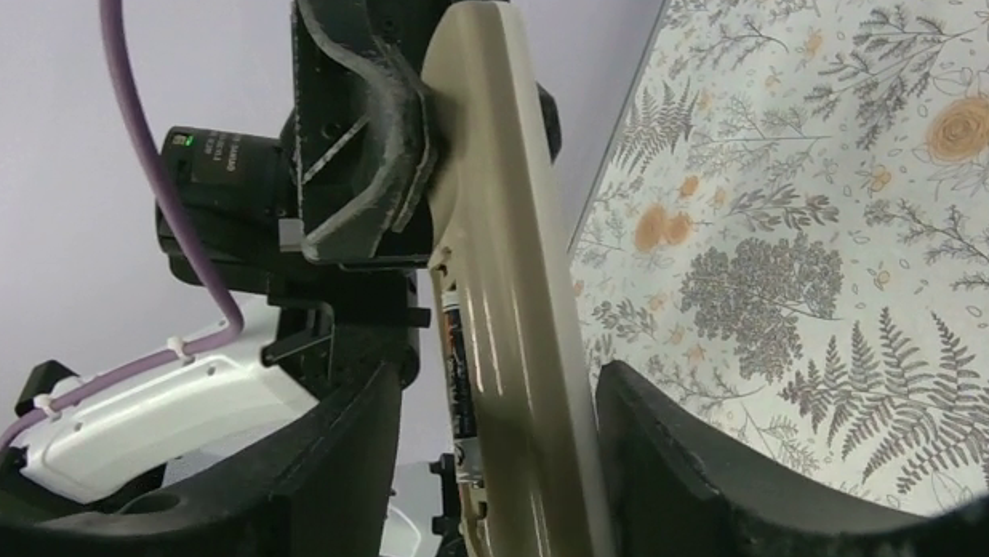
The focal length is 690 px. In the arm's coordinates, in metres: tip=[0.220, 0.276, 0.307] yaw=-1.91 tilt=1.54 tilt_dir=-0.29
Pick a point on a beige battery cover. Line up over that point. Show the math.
Beige battery cover: at (530, 466)
Where the gripper would land: (497, 376)
Offset right in the image ≈ 0.012 m
Offset up in the image ≈ -0.024 m
Image right, in the arm's axes = (cos(yaw), sin(yaw)) = (cos(-1.91), sin(-1.91)) = (-0.333, -0.943)
Image up, in the arm's axes = (-sin(yaw), cos(yaw)) = (0.943, -0.333)
Move = offset right * image right + offset up * image up = 0.012 * (-0.333, -0.943) + (-0.024) * (0.943, -0.333) = (-0.027, -0.003) m
New position = tip + move = (0.220, 0.276) + (-0.027, -0.003) = (0.193, 0.273) m
Distance to move = sqrt((-0.027)^2 + (-0.003)^2) = 0.027 m
Lined up before the move (within 0.02 m)? 0.027 >= 0.02, so no
